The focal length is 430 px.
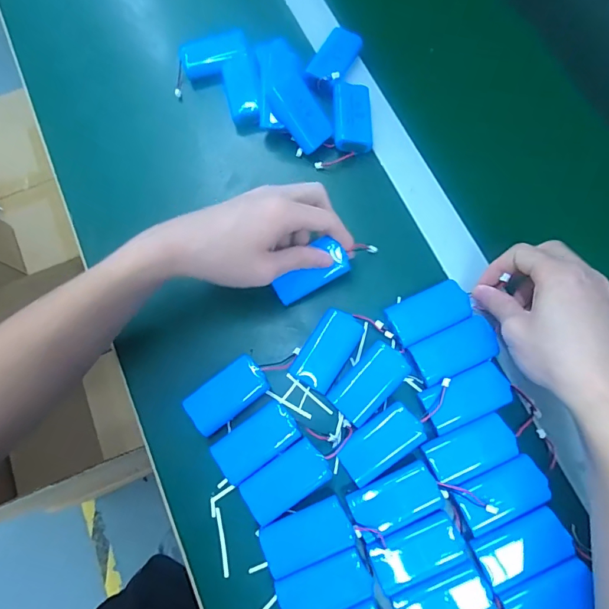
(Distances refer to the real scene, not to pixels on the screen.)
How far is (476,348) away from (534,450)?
9.2 cm

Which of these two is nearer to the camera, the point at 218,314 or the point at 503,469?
the point at 503,469

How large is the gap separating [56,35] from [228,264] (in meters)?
0.419

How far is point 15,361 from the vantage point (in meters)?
0.308

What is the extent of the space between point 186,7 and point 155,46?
6.6 cm

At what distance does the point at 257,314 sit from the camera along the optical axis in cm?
39.7

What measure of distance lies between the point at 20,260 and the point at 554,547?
0.584 meters

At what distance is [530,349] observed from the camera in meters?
0.290

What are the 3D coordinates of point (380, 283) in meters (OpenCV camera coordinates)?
(0.070, -0.019, 0.392)

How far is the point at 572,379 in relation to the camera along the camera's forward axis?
10.57 inches

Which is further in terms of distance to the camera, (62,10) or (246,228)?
(62,10)

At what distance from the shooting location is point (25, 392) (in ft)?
1.065

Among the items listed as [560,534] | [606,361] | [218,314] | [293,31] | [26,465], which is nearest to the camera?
[606,361]

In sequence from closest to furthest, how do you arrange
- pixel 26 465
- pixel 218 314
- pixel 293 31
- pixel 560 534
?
pixel 560 534 → pixel 218 314 → pixel 293 31 → pixel 26 465

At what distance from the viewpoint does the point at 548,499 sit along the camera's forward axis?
0.321 m

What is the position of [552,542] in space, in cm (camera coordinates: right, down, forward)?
(18.3, 17.5, 31.5)

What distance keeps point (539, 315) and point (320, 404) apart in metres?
0.182

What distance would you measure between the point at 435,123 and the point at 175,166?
1.042 feet

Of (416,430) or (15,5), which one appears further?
(15,5)

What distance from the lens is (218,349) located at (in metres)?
0.397

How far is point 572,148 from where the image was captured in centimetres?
44.9

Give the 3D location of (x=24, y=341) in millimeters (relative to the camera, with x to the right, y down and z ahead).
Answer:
(-200, 26, 304)

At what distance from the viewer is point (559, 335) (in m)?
0.279
